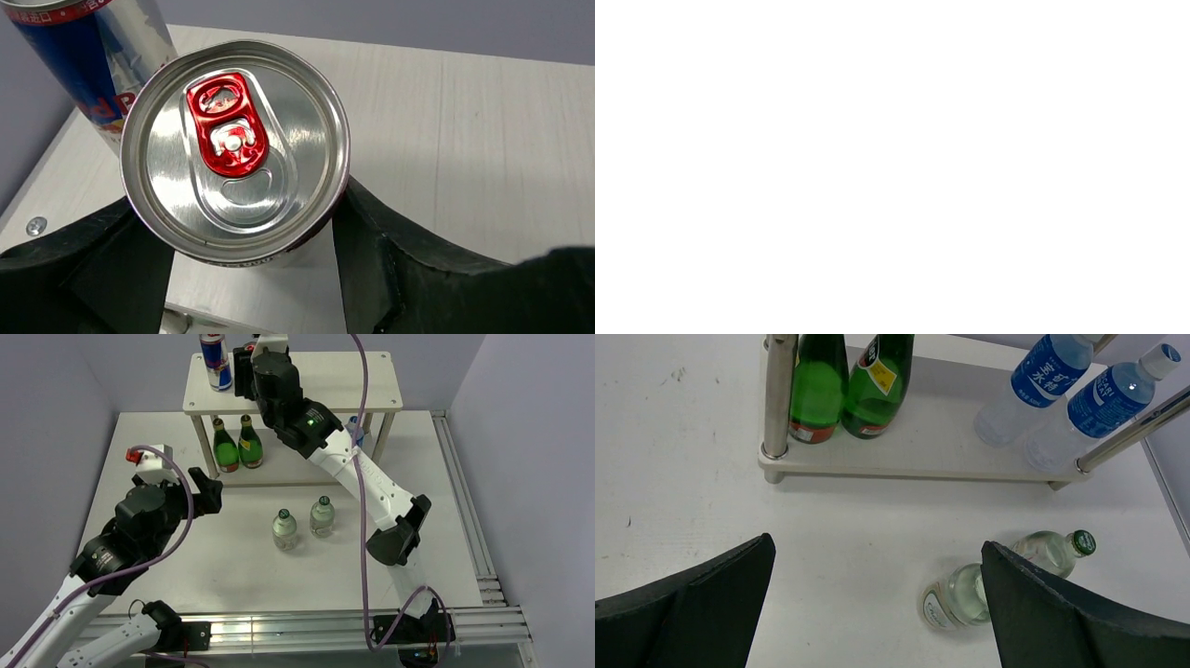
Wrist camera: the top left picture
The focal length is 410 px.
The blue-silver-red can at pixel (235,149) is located 0.045 metres from the end effector's fingertips.
